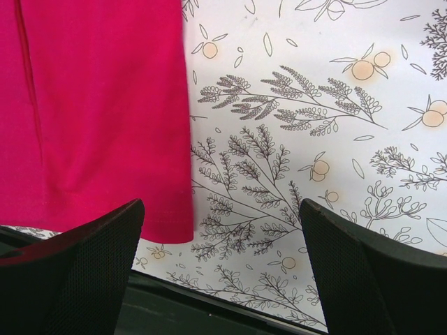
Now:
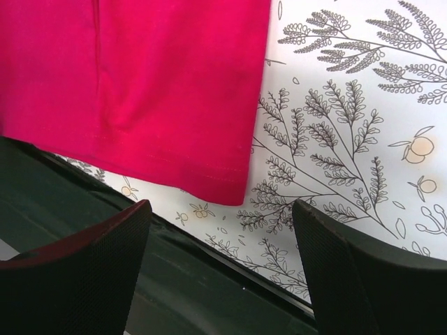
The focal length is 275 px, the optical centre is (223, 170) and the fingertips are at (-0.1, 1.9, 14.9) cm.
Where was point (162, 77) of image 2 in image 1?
[103, 140]
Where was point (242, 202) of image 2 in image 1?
[192, 237]
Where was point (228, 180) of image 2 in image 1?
[177, 220]
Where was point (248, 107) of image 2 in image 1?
[183, 156]
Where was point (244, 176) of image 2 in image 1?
[189, 214]
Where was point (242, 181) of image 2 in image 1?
[189, 220]
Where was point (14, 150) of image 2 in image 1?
out of view
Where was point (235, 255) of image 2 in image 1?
[196, 286]
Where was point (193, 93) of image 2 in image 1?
[134, 151]
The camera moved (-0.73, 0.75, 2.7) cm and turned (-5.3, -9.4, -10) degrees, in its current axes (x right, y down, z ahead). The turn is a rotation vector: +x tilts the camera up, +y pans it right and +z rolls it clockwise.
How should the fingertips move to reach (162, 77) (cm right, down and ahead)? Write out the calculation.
Match in image 1: (103, 140)
Lens distortion: small
With the camera's turn undone = (103, 140) rotated by (5.3, 9.4, 10) degrees = (161, 100)
Disparity in y = 100 - 77 = 23 px
Pixels from centre = 100 - 170 = -70 px
Depth = (focal length × move down - pixels from centre × move ahead) / disparity = (275 × 0.75 - (-70) × 2.7) / 23 = (206.25 - (-189)) / 23 = 395.25 / 23 = 17.2 cm
Right of the camera = (x - centre x) × depth / focal length = (162 - 223) × 17.2 / 275 = -3.8 cm
Down from the camera = (y - centre y) × depth / focal length = (77 - 170) × 17.2 / 275 = -5.8 cm
Offset = (right, down, depth) - fingertips = (-3.8, -5.8, 17.2) - (-0.1, 1.9, 14.9) = (-3.7, -7.7, 2.3) cm
Would the fingertips close on that exact spot? no
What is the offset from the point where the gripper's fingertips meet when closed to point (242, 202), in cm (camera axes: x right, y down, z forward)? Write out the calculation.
Match in image 1: (192, 237)
Lens distortion: small
With the camera's turn undone = (192, 237) rotated by (5.3, 9.4, 10) degrees = (229, 208)
Disparity in x = 229 - 242 = -13 px
Pixels from centre = 229 - 223 = 6 px
Depth = (focal length × move right - pixels from centre × move ahead) / disparity = (275 × (-0.73) - 6 × 2.7) / (-13) = (-200.75 - 16.2) / (-13) = -216.95 / (-13) = 16.7 cm
Right of the camera = (x - centre x) × depth / focal length = (242 - 223) × 16.7 / 275 = 1.2 cm
Down from the camera = (y - centre y) × depth / focal length = (202 - 170) × 16.7 / 275 = 1.9 cm
Offset = (right, down, depth) - fingertips = (1.2, 1.9, 16.7) - (-0.1, 1.9, 14.9) = (1.3, 0.0, 1.8) cm
Would the fingertips close on that exact spot? maybe
